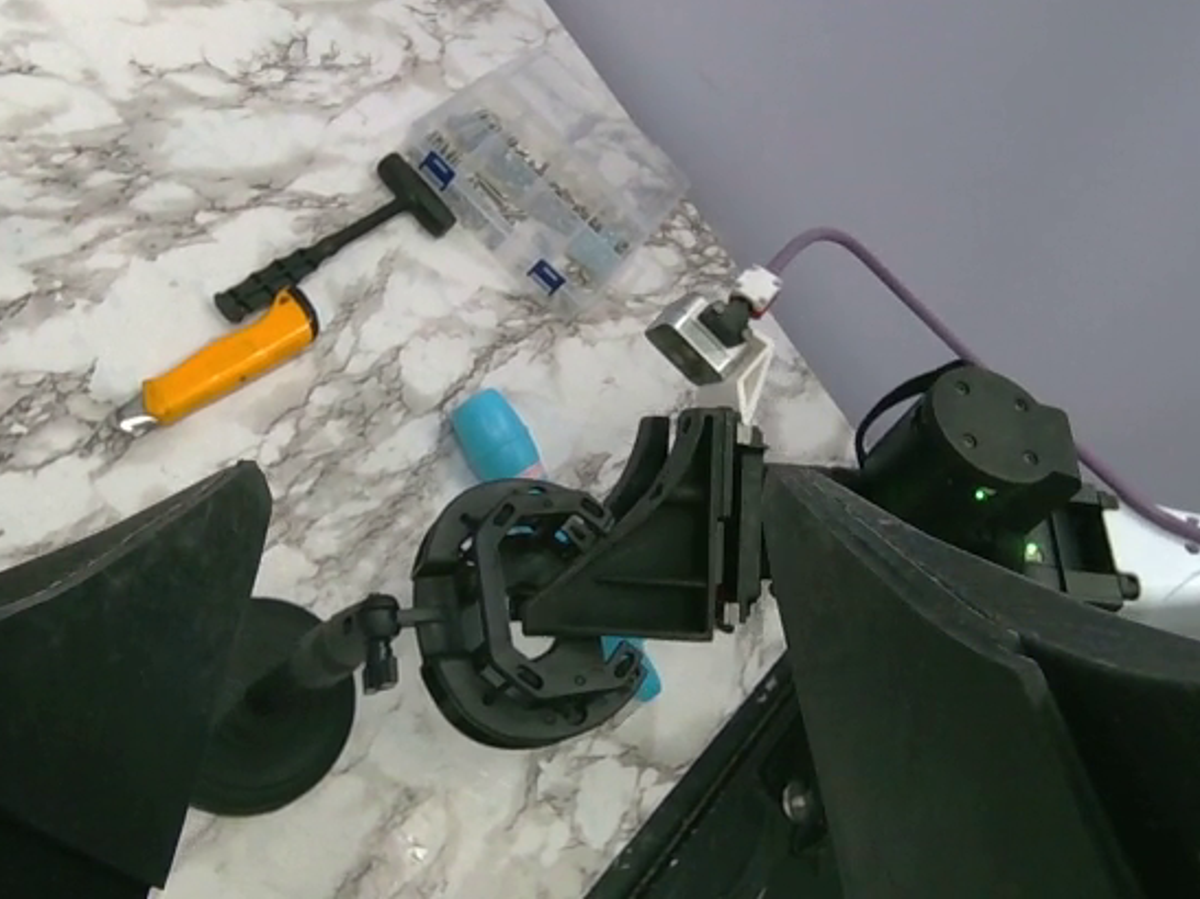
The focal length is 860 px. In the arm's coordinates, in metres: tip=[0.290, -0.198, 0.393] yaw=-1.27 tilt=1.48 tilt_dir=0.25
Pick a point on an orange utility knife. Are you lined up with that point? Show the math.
Orange utility knife: at (240, 356)
Spot straight below the gripper: (155, 786)
Error right in the image ≈ -0.014 m (measured parallel to the ground, though from here the point appears right of the landing spot)
Error up in the image ≈ 0.236 m
Image right, in the arm's axes = (cos(yaw), sin(yaw)) = (cos(-1.27), sin(-1.27)) = (0.296, -0.955)
Image up, in the arm's axes = (-sin(yaw), cos(yaw)) = (0.955, 0.296)
Move = error right × image right + error up × image up = -0.014 × (0.296, -0.955) + 0.236 × (0.955, 0.296) = (0.221, 0.083) m
New position = tip + move = (0.290, -0.198) + (0.221, 0.083) = (0.511, -0.115) m
Length of the move = √(0.221² + 0.083²) = 0.236 m
Lined up (within 0.02 m)? 0.236 ≥ 0.02, so no
